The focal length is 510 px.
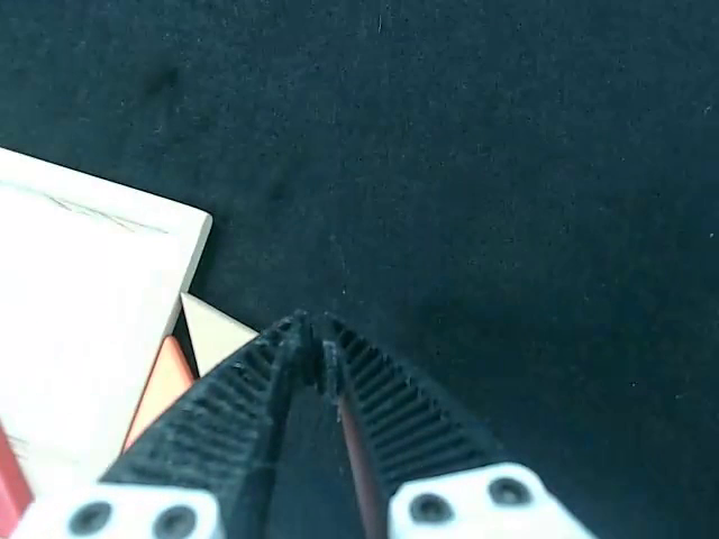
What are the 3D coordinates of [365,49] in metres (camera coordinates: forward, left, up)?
(0.186, -0.005, 0.077)

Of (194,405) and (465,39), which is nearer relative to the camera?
(194,405)

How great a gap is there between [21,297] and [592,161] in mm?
202

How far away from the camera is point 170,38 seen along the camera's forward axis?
0.602ft

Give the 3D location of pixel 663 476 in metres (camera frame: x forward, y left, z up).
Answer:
(0.171, -0.104, -0.072)

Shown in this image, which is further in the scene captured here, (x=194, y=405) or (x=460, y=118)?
(x=460, y=118)

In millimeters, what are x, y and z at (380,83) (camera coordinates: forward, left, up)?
(185, -10, 64)

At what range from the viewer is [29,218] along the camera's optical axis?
172mm

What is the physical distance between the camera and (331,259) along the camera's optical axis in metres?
0.175

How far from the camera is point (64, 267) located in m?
0.170

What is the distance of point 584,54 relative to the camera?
0.625 feet

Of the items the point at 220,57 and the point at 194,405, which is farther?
the point at 220,57

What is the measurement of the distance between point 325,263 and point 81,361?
85 millimetres

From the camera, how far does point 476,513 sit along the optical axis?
0.074m

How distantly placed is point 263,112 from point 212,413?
11.8 centimetres

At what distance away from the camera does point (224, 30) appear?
185mm

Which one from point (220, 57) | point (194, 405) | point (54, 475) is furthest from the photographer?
point (220, 57)

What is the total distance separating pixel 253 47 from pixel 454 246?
10.1 centimetres

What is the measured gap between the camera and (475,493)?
7.7cm

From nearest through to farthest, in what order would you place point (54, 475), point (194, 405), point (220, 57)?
point (194, 405)
point (54, 475)
point (220, 57)

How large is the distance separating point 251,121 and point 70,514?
138 millimetres

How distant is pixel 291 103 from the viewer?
0.182m

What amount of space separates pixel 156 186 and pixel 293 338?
8.9 centimetres
